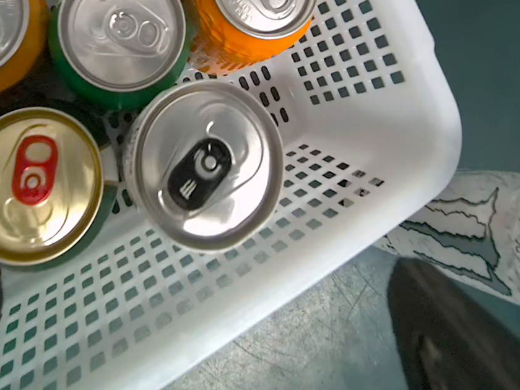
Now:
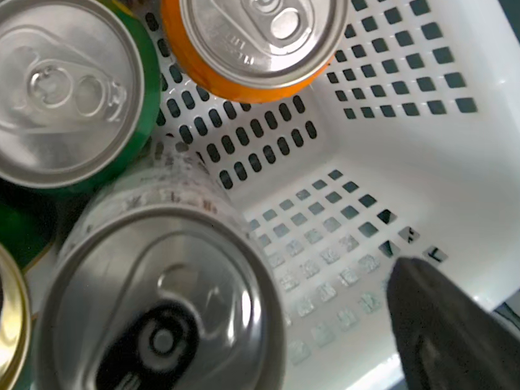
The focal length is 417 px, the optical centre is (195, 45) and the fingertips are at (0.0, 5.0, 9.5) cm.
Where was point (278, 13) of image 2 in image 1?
out of view
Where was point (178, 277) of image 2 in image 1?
[218, 126]
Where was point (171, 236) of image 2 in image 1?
[213, 102]
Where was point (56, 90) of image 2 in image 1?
[127, 27]
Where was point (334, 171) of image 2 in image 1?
[302, 145]
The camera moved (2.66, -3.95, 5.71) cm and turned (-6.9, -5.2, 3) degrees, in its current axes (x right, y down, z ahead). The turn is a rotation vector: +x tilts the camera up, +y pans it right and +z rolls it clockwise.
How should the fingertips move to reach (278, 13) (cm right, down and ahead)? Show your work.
In image 1: out of view, so can't triangulate
Estimated depth ≈ 13.0 cm
Right of the camera = (x - centre x) · depth / focal length = (278 - 195) · 13.0 / 417 = 2.6 cm
Down from the camera = (y - centre y) · depth / focal length = (13 - 45) · 13.0 / 417 = -1.0 cm
Offset = (right, down, depth) - fingertips = (2.6, -1.0, 13.0) - (0.0, 5.0, 9.5) = (2.6, -6.0, 3.5) cm
Would the fingertips close on that exact spot? no
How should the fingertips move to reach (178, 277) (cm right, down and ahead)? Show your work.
In image 1: (218, 126)
Lens distortion: small
Corrected for the turn = (218, 126) rotated by (6.9, 5.2, -3) degrees = (259, 73)
Shift in y = 73 - 277 = -204 px
Pixels from centre = 73 - 45 = 28 px
Depth = (focal length · move down - pixels from centre · move ahead) / shift = (417 · (-3.95) - 28 · 5.71) / (-204) = (-1647.15 - 159.88) / (-204) = -1807.03 / (-204) = 8.9 cm
Right of the camera ≈ -0.4 cm
Down from the camera ≈ 4.6 cm
Offset = (right, down, depth) - fingertips = (-0.4, 4.6, 8.9) - (0.0, 5.0, 9.5) = (-0.4, -0.4, -0.6) cm
Would the fingertips close on that exact spot? yes
